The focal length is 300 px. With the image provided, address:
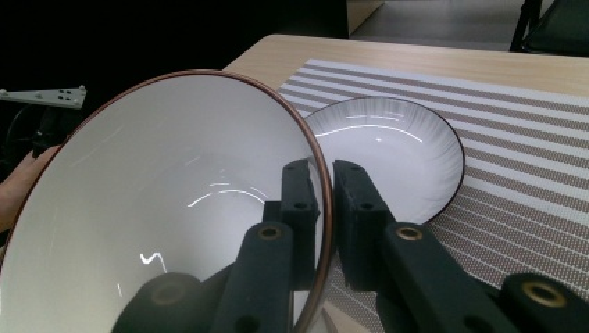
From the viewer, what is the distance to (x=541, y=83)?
0.324 m

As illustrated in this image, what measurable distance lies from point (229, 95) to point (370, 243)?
4.14 inches

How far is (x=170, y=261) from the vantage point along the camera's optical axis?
0.171 metres

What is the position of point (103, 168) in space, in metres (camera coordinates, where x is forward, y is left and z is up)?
(0.168, 0.107, -0.002)

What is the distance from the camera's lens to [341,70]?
1.489ft

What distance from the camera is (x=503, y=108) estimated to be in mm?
315

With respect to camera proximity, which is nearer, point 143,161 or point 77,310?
point 77,310

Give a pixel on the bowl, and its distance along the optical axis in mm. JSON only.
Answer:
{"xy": [159, 208], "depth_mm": 177}

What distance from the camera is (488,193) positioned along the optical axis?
0.258 metres

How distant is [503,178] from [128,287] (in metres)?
0.296

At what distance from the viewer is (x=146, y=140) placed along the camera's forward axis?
0.558 feet

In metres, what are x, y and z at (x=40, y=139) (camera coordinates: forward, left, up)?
(0.352, 0.298, 0.031)

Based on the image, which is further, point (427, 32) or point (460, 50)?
point (427, 32)

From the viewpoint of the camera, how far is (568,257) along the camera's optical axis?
21.0 cm

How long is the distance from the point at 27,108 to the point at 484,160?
1.619ft

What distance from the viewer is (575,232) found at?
0.719 feet

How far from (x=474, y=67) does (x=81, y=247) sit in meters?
0.432

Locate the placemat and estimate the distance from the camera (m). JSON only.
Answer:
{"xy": [528, 158], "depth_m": 0.268}

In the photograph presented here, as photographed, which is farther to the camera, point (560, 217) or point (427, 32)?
point (427, 32)
